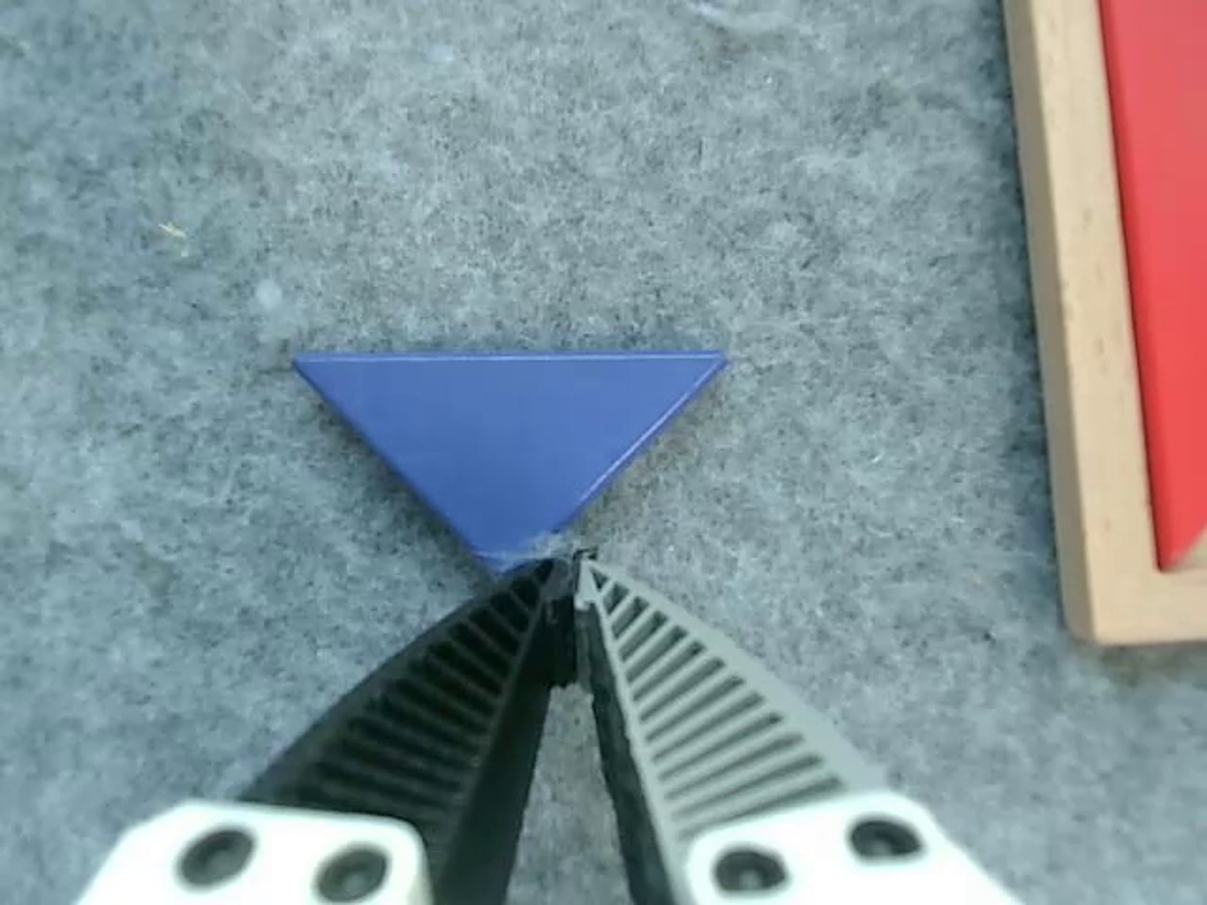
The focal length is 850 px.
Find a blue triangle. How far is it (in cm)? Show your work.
Pixel: (512, 434)
Edges: (510, 353), (512, 562)
Apparent size = sqrt((512 - 510)^2 + (562 - 353)^2) = 209 px
True size ≈ 3.0 cm
Distance from the camera = focal length * true size / apparent size = 850 * 3.0 / 209 = 12.2 cm
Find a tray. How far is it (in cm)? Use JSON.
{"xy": [1075, 321], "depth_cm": 11.6}
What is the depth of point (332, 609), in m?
0.128
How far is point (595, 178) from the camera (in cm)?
12.8
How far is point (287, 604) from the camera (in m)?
0.128
